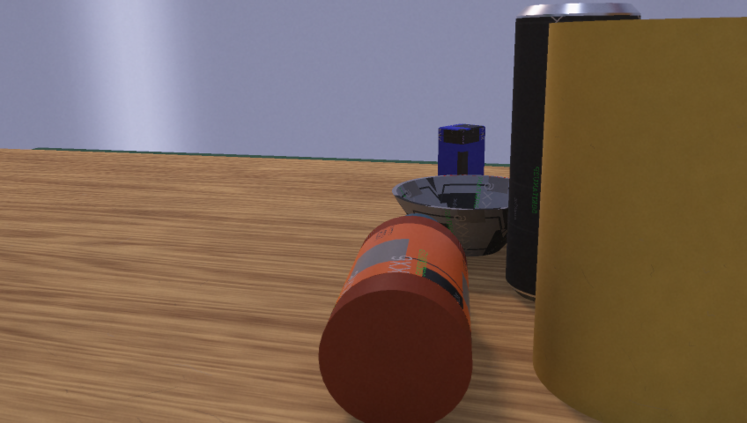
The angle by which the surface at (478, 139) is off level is 90 deg.
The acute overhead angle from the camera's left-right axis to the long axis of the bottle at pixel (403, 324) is 83 deg.
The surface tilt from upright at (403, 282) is 84 deg.
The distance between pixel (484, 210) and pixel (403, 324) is 6.0 in.
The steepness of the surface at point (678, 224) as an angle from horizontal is 90 deg.
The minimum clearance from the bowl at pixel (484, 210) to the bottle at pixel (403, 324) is 1.1 in.
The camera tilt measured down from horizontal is 15 deg.
